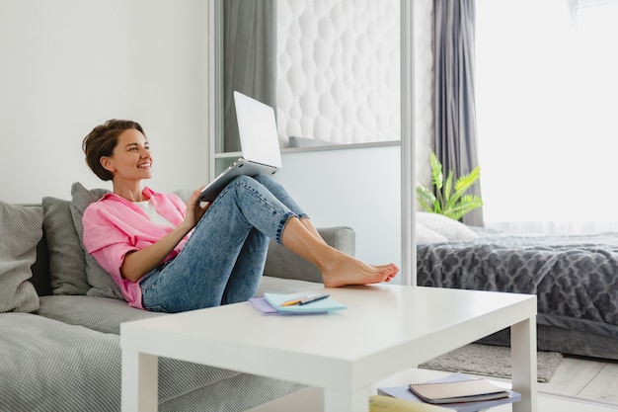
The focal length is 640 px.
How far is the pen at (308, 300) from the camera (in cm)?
133.5
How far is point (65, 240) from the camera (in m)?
2.213
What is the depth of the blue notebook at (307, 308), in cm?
129.3
